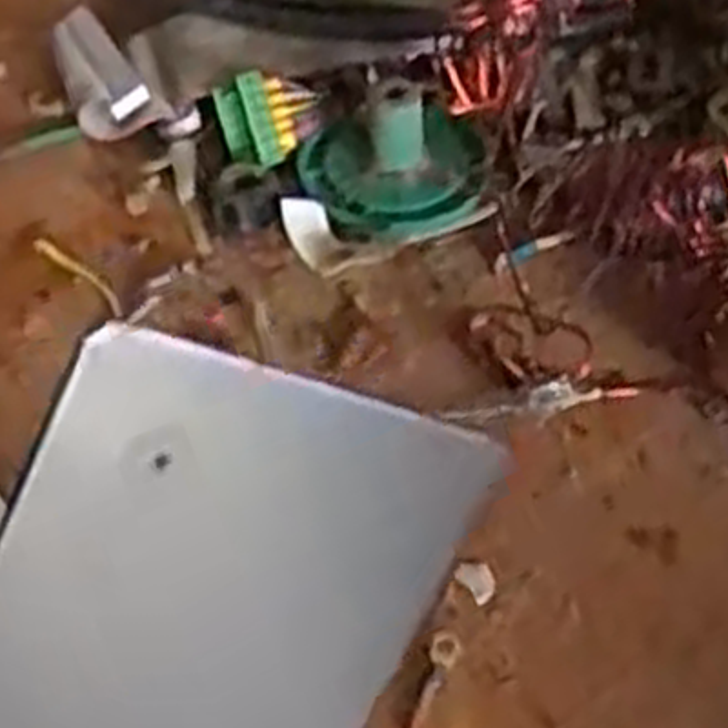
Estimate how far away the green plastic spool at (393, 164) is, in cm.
49.0
